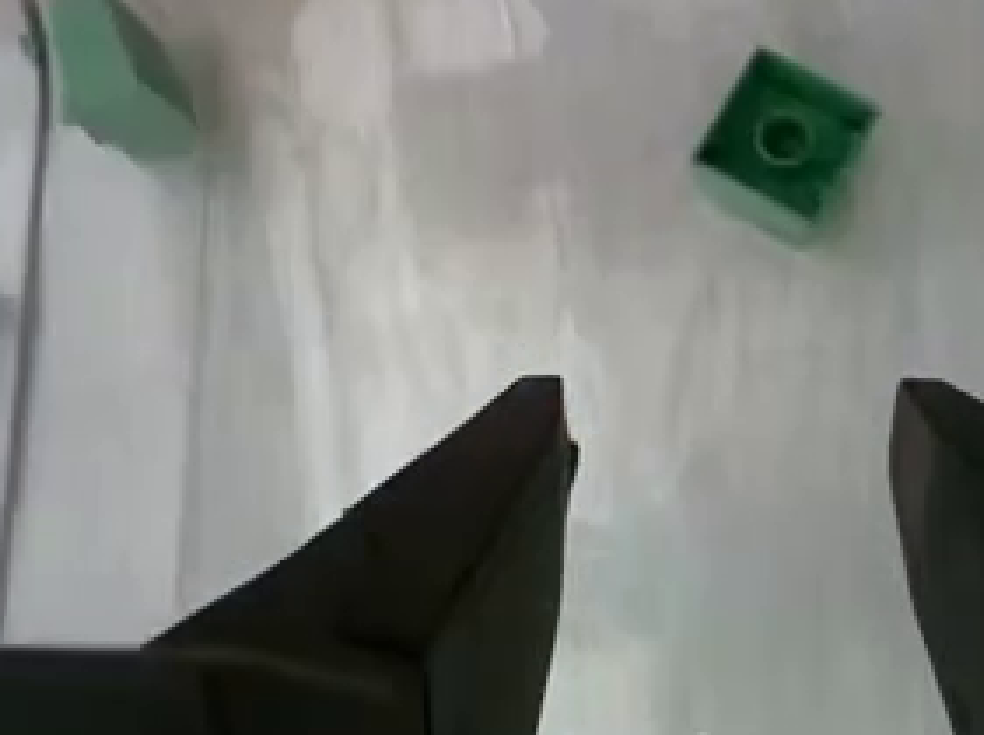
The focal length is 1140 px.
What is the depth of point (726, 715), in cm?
25.4
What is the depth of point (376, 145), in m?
0.29
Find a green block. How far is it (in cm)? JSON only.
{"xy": [779, 152], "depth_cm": 26.7}
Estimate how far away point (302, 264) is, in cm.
28.5
